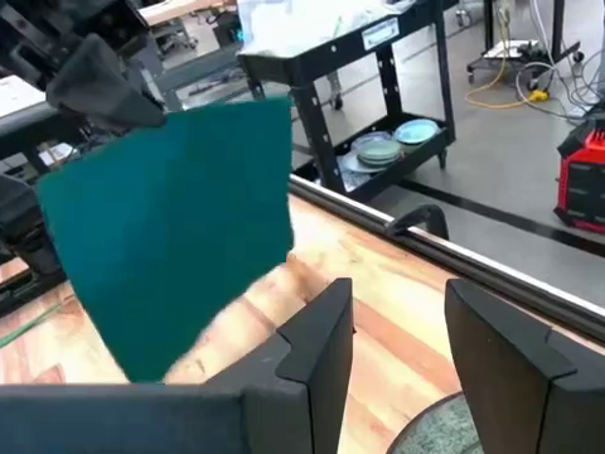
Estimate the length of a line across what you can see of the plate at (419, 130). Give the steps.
Actual span ≈ 23.6 cm
Opposite edges: (394, 139), (437, 124)
Apparent span = √((437 − 394)² + (139 − 124)²) = 46 px
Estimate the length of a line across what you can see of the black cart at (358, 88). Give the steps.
Actual span ≈ 68.8 cm
Opposite edges: (342, 35), (388, 186)
Apparent span = √((388 − 342)² + (186 − 35)²) = 158 px
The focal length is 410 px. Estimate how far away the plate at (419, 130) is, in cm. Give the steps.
Distance = focal length × actual span ÷ apparent span = 410 × 23.6 ÷ 46 = 210.3 cm
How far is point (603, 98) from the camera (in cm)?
245.1
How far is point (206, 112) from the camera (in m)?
0.354
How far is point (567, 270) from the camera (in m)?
1.494
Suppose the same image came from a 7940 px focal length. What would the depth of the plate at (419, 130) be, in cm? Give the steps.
Distance = focal length × actual span ÷ apparent span = 7940 × 23.6 ÷ 46 = 4073.6 cm
